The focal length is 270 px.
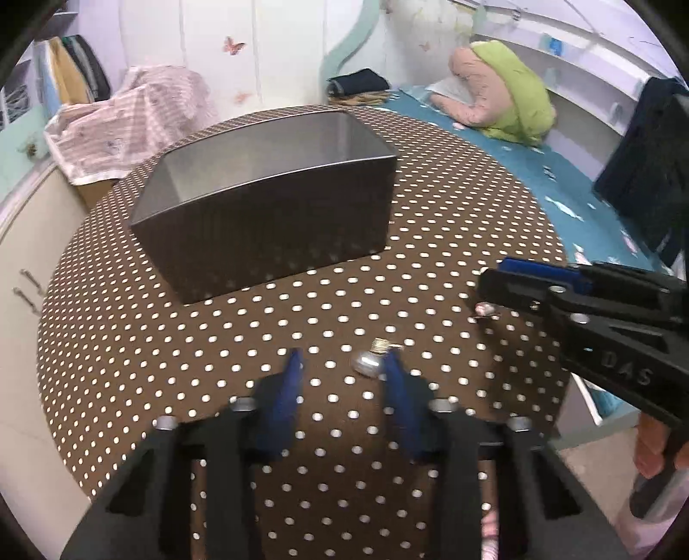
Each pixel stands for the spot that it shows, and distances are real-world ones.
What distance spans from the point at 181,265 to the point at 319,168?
3.56 inches

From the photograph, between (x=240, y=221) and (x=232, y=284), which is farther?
(x=232, y=284)

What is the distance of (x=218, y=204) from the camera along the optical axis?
0.109 meters

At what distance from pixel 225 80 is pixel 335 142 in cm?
153.6

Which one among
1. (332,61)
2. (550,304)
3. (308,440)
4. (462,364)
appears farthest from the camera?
(332,61)

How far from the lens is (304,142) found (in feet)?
0.610

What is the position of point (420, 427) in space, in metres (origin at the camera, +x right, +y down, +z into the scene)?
(0.023, 0.043, 0.073)

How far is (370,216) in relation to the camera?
0.147m

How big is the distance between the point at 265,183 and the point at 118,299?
0.160 m

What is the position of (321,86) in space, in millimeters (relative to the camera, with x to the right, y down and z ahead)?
(-147, -1251, 1300)

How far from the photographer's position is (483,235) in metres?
0.187

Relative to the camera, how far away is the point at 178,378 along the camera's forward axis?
4.84 inches

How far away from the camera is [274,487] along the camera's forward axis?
93 millimetres

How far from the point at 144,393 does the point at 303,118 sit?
0.705 ft

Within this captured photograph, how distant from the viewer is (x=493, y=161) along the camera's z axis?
0.273m

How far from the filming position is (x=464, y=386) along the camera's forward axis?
121 millimetres

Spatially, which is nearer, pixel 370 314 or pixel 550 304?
pixel 550 304

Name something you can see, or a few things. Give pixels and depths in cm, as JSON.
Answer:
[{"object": "dark box", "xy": [267, 206], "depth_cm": 12.1}, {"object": "pearl earring", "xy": [368, 359], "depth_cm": 12.9}]
